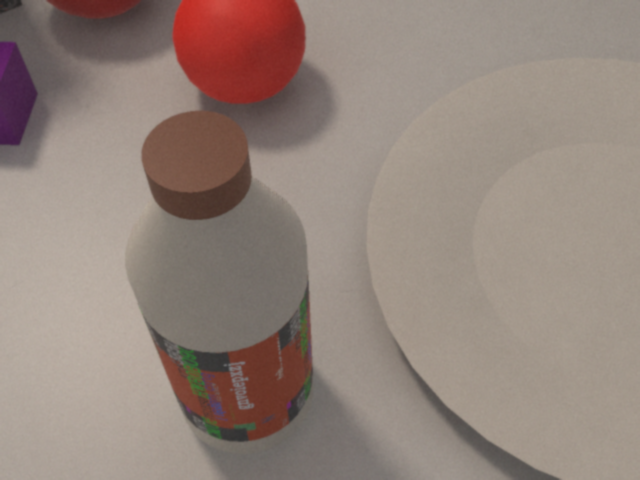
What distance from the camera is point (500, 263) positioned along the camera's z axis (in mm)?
394

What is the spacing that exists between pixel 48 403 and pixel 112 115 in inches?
6.85

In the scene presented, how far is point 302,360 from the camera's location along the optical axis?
1.010 feet

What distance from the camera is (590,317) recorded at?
0.376m

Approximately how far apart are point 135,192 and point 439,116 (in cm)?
16.8

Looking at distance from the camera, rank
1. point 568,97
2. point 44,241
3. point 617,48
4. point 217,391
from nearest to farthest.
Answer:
point 217,391 → point 44,241 → point 568,97 → point 617,48

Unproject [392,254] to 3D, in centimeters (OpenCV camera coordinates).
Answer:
(3.5, 0.7, 38.6)

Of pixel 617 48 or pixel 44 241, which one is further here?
pixel 617 48

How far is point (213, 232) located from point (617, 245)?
0.797 feet

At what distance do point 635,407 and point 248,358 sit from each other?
0.181 m

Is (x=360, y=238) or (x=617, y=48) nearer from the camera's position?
(x=360, y=238)

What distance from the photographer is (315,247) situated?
15.95 inches

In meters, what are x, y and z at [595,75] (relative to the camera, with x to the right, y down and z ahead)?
(0.155, -0.092, 0.451)

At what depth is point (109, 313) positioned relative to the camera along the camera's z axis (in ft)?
1.265

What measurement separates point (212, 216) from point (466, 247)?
0.199 metres

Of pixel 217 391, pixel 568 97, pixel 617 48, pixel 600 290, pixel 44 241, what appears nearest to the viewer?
pixel 217 391

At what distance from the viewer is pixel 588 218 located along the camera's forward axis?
40.8cm

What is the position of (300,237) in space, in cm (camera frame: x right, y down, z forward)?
(-0.6, -0.1, 26.5)

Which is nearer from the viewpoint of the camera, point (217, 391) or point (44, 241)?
point (217, 391)

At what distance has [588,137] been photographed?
17.21 inches

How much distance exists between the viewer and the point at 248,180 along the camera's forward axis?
231 millimetres

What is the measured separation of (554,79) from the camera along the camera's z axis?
45.0 cm

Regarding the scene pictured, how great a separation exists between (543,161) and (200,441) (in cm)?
23.0
